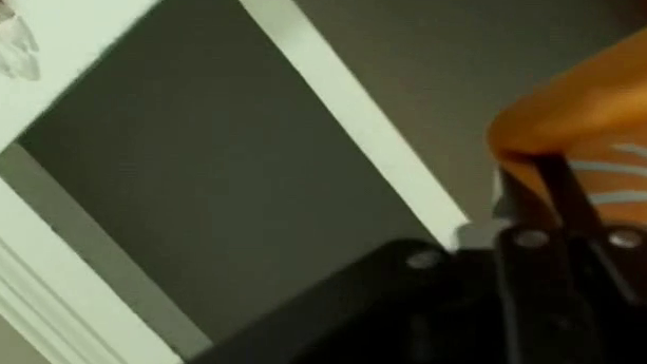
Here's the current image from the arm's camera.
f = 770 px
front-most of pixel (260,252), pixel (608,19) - pixel (608,19)
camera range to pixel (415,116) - 27 centimeters
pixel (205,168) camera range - 38 centimeters
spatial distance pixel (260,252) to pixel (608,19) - 21 centimeters
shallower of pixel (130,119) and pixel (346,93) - pixel (346,93)
